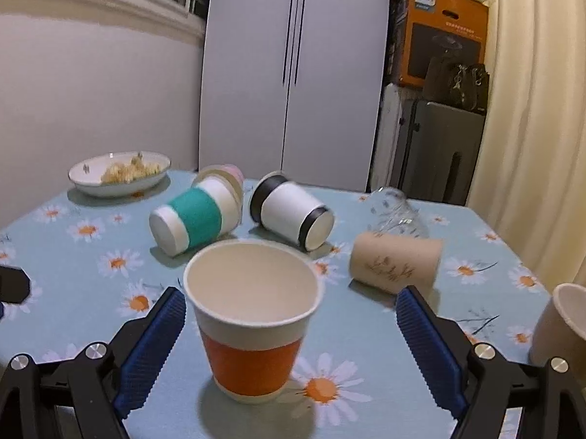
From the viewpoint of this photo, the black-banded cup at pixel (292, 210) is 35 cm away.
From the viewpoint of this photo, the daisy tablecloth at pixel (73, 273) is 26 cm away.
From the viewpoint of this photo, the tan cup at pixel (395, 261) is 26 cm away.
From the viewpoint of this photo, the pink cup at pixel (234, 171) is 42 cm away.
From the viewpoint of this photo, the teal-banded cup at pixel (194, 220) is 31 cm away.
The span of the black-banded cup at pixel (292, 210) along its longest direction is 11 cm.
